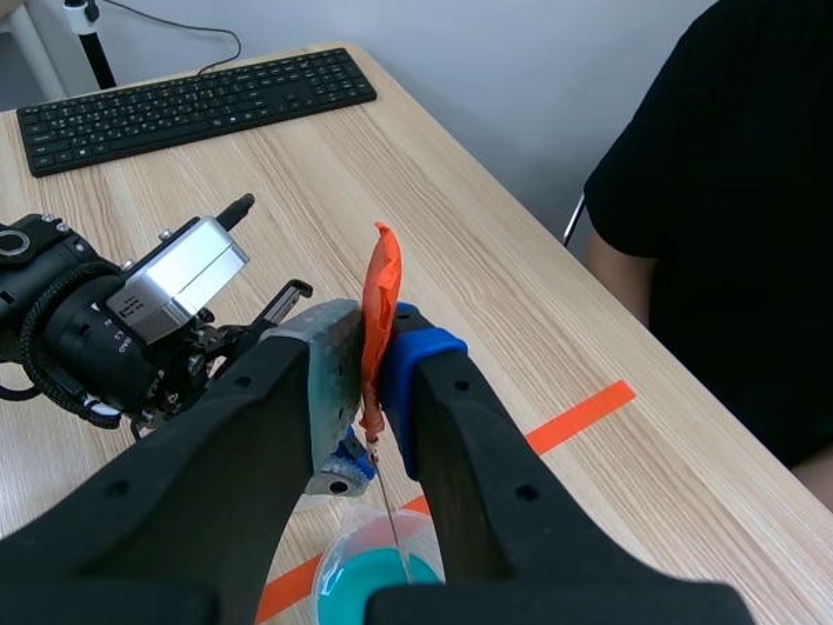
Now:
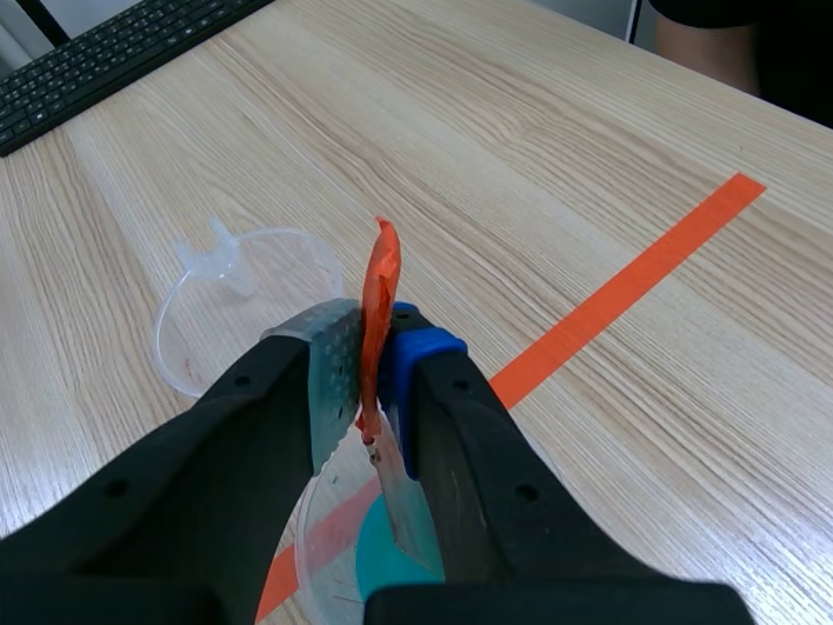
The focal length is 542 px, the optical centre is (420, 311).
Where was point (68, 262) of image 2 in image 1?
hidden
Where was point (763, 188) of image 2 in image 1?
[633, 395]
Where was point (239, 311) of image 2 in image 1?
hidden
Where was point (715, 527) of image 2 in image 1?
out of view
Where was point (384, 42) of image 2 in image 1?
[394, 188]
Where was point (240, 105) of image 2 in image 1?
[268, 203]
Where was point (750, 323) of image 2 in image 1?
[606, 490]
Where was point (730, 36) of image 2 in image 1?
[636, 267]
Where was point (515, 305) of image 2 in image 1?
hidden
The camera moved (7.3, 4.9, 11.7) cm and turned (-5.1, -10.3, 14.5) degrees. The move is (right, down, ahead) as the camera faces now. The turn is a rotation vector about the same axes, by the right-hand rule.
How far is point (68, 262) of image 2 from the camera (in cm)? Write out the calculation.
Same point in image 1: hidden, so can't triangulate
Depth by eye ≈ 43.0 cm
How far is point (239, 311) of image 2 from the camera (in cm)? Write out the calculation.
Same point in image 1: hidden, so can't triangulate
Depth by eye ≈ 36.5 cm
